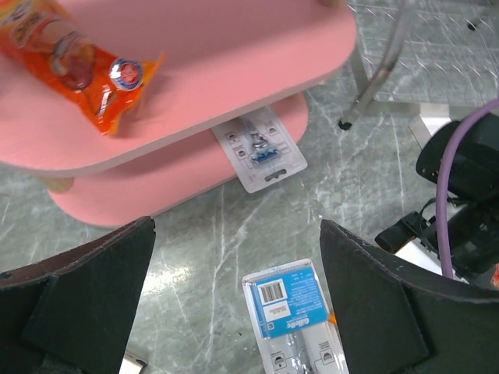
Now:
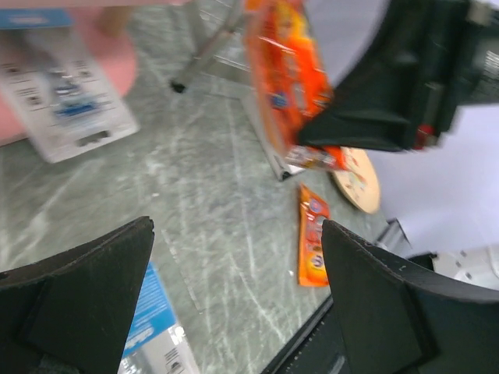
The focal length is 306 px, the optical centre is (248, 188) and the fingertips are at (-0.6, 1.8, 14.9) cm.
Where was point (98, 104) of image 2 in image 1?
[279, 150]
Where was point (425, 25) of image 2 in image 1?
out of view
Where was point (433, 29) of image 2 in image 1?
out of view
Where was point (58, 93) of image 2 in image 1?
[255, 146]
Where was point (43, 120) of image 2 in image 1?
[246, 165]
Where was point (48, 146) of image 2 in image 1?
[249, 181]
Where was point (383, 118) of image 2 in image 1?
out of view
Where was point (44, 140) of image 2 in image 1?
[247, 178]
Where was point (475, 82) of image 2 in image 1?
out of view
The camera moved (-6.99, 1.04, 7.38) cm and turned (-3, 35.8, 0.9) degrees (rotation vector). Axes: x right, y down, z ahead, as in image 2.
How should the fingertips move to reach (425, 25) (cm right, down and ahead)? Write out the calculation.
Same point in image 1: out of view, so can't triangulate
Depth ≈ 17.9 cm
Right of the camera ≈ 10.5 cm
Down from the camera ≈ -9.7 cm
From the fingertips = (right, down, depth) - fingertips = (10.5, -9.7, 17.9) - (-0.6, 1.8, 14.9) = (11.1, -11.5, 3.0) cm
Would closing now pinch that exact spot? no
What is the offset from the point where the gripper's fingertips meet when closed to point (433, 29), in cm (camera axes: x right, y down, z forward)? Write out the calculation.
Same point in image 1: out of view, so can't triangulate
Depth ≈ 17.5 cm
Right of the camera ≈ 10.8 cm
Down from the camera ≈ -9.2 cm
From the fingertips = (right, down, depth) - fingertips = (10.8, -9.2, 17.5) - (-0.6, 1.8, 14.9) = (11.4, -11.0, 2.6) cm
Would closing now pinch that exact spot? no
